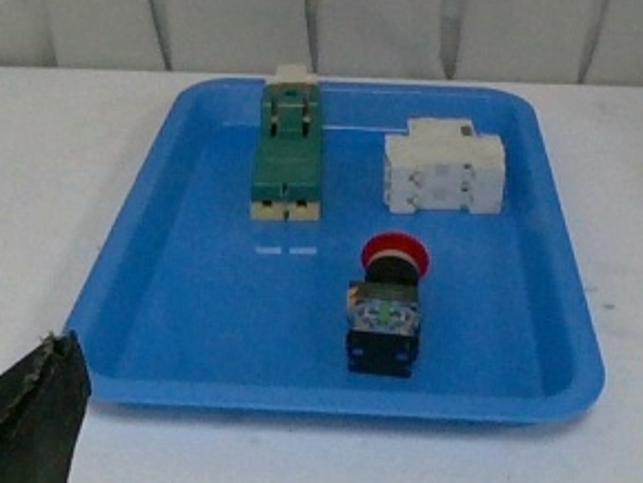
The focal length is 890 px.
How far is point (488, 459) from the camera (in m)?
0.411
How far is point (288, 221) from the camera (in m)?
0.567
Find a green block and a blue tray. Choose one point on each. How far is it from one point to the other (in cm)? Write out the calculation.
Green block: at (285, 168), depth ≈ 57.2 cm
Blue tray: at (196, 323), depth ≈ 48.6 cm
Offset across the image ≈ 9.4 cm
Depth offset = 57.2 - 48.6 = 8.6 cm
Distance = sqrt(offset across the image^2 + depth offset^2) = sqrt(9.4^2 + 8.6^2) = 12.7 cm
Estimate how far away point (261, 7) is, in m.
0.696
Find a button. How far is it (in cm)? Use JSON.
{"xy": [390, 306], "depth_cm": 45.4}
